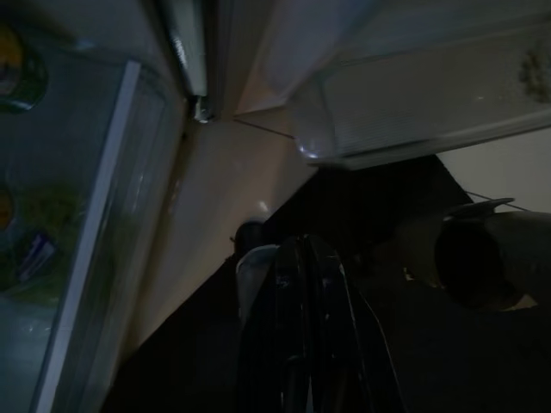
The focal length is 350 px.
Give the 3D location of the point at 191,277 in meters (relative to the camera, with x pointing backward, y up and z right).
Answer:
(-0.665, -0.136, -0.163)

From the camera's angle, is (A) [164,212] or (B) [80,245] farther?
(A) [164,212]

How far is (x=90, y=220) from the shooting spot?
331 millimetres

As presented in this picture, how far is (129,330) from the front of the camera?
2.131 feet

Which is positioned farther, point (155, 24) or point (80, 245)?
point (80, 245)

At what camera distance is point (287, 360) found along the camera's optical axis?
2.51 inches

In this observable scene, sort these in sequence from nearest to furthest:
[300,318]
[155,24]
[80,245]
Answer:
1. [300,318]
2. [155,24]
3. [80,245]

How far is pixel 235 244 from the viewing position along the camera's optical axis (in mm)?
669

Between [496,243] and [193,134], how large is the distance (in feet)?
1.712

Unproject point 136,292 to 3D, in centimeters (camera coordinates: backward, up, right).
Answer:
(-62.5, -15.5, -25.4)

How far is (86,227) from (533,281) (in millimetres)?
402

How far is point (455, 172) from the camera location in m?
0.721

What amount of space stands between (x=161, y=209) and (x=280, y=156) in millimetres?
249

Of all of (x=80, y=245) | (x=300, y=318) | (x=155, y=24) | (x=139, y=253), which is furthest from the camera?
(x=139, y=253)

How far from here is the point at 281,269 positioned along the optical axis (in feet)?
0.266

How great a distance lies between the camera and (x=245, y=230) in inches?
26.36

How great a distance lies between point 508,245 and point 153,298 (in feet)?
1.929

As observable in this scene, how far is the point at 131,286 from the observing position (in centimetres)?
58.3

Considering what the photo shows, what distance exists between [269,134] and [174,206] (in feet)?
0.744

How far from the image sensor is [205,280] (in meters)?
0.666

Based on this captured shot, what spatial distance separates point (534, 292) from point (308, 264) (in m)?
0.292

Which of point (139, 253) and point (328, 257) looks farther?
point (139, 253)

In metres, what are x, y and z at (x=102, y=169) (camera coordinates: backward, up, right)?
(-0.325, 0.036, -0.165)
